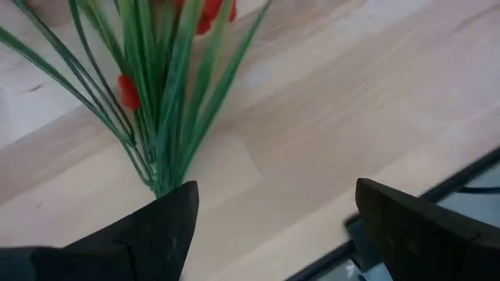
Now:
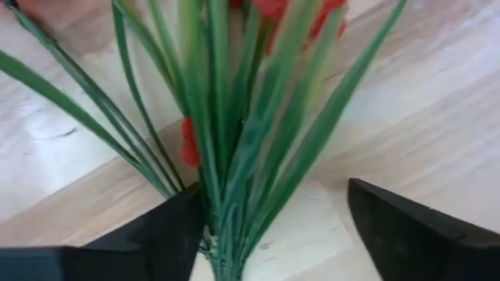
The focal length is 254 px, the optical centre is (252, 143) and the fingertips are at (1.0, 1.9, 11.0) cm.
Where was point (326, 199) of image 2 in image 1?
[239, 140]
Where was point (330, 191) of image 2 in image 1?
[242, 134]
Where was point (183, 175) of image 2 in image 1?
[130, 120]
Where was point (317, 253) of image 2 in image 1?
[236, 182]
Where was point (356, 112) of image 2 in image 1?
[256, 77]
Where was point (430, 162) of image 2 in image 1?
[310, 115]
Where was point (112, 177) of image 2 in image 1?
[73, 125]
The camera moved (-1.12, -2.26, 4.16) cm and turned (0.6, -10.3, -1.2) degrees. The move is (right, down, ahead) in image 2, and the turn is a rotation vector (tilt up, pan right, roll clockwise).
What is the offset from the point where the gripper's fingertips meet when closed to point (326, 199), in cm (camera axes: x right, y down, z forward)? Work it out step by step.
Same point in image 1: (239, 140)
Lens distortion: small
Without the rotation = (239, 140) rotated by (-0.6, 10.3, 1.2) degrees = (285, 143)
Shift in y = 143 - 199 = -56 px
Pixels from centre = 143 - 143 = 0 px
Depth = (focal length · move down - pixels from centre · move ahead) / shift = (254 · (-2.26) - 0 · 4.16) / (-56) = (-574.04 - 0) / (-56) = -574.04 / (-56) = 10.3 cm
Right of the camera = (x - centre x) · depth / focal length = (326 - 252) · 10.3 / 254 = 3.0 cm
Down from the camera = (y - centre y) · depth / focal length = (199 - 143) · 10.3 / 254 = 2.3 cm
From the fingertips = (right, down, depth) - fingertips = (3.0, 2.3, 10.3) - (1.0, 1.9, 11.0) = (2.0, 0.4, -0.7) cm
If I closed now, would that point be between the fingertips? maybe
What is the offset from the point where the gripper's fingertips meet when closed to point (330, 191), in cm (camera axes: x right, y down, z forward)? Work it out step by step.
Same point in image 1: (242, 134)
Lens distortion: small
Without the rotation = (242, 134) rotated by (-0.6, 10.3, 1.2) degrees = (288, 137)
Shift in y = 137 - 191 = -54 px
Pixels from centre = 137 - 143 = -6 px
Depth = (focal length · move down - pixels from centre · move ahead) / shift = (254 · (-2.26) - (-6) · 4.16) / (-54) = (-574.04 - (-24.96)) / (-54) = -549.08 / (-54) = 10.2 cm
Right of the camera = (x - centre x) · depth / focal length = (330 - 252) · 10.2 / 254 = 3.1 cm
Down from the camera = (y - centre y) · depth / focal length = (191 - 143) · 10.2 / 254 = 1.9 cm
From the fingertips = (right, down, depth) - fingertips = (3.1, 1.9, 10.2) - (1.0, 1.9, 11.0) = (2.1, 0.0, -0.8) cm
If I closed now, would that point be between the fingertips? maybe
